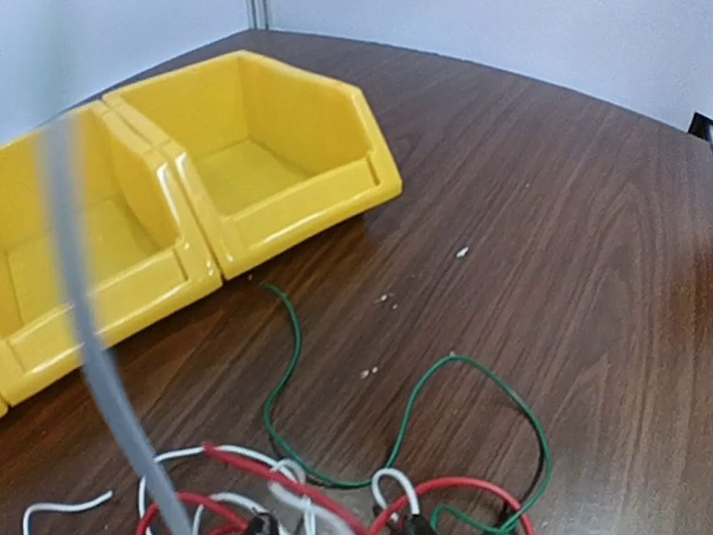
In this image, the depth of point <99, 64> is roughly 531 mm.
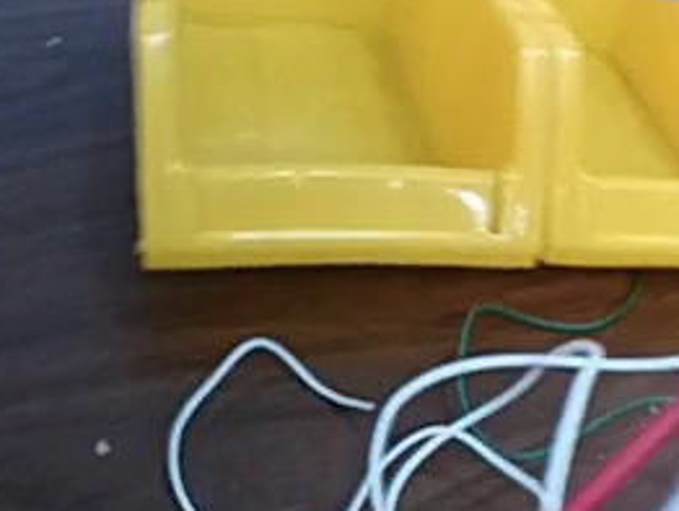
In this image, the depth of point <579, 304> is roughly 297 mm.
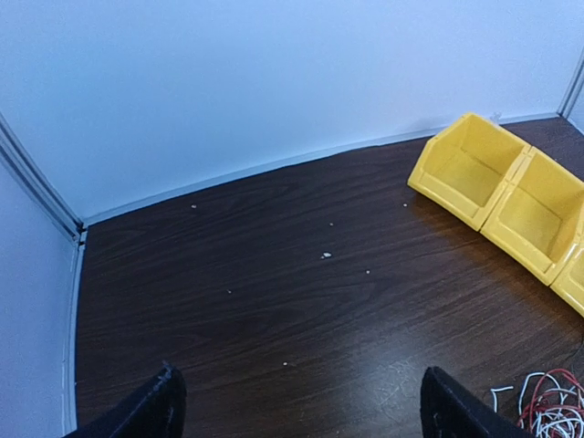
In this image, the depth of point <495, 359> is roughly 280 mm.
